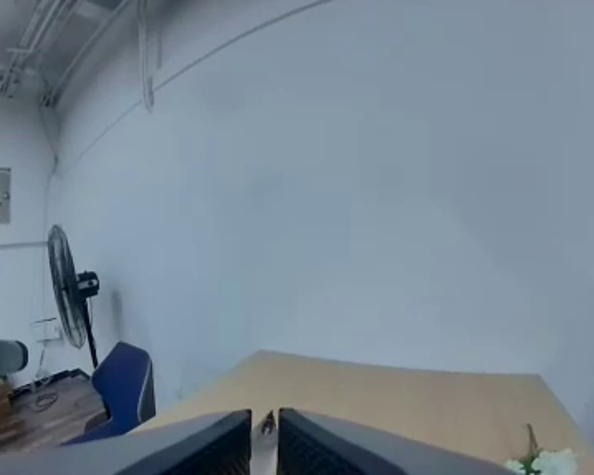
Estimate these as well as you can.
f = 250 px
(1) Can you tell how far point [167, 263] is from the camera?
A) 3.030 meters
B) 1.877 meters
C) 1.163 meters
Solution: C
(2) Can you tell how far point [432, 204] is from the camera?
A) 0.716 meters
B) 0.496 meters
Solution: A
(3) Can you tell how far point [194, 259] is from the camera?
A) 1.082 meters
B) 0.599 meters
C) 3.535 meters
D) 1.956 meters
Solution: A
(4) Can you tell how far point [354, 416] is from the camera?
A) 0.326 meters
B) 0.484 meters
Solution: B
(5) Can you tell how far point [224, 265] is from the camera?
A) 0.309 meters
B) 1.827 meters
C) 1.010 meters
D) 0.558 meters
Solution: C
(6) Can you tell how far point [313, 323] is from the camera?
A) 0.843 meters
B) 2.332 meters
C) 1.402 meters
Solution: A
